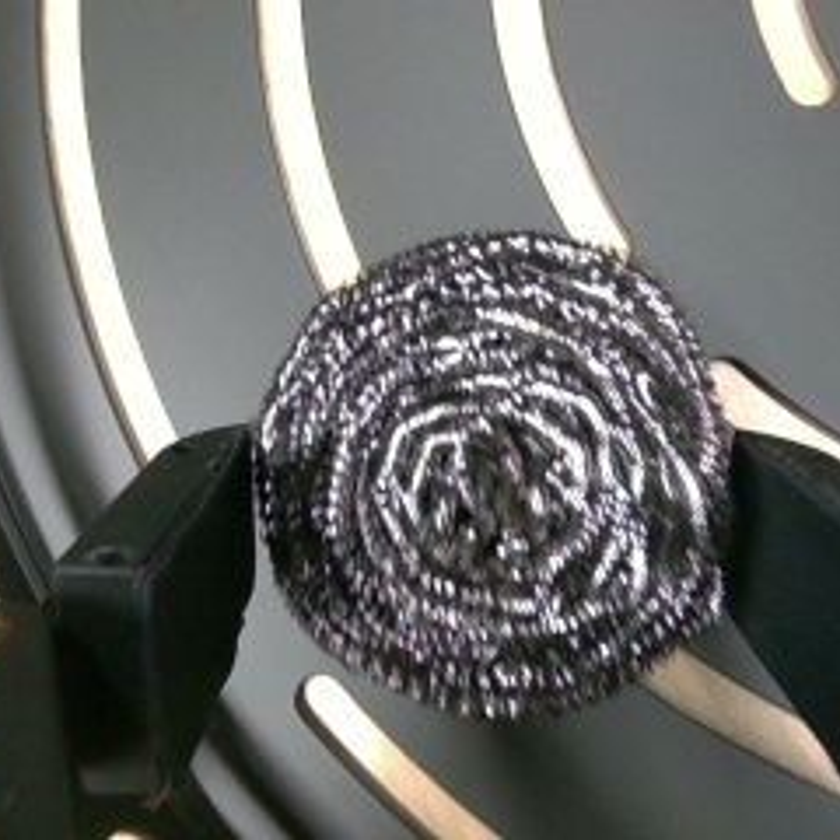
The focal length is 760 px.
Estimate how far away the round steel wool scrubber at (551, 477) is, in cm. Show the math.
Actual size ≈ 4.8 cm
Opposite edges: (257, 477), (722, 477)
Size in pixels = 722 − 257 = 465 px
Depth = focal length × actual size / size in pixels = 760 × 4.8 / 465 = 7.8 cm
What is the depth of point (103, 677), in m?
0.06
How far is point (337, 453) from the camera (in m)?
0.08
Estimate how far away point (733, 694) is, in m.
0.12
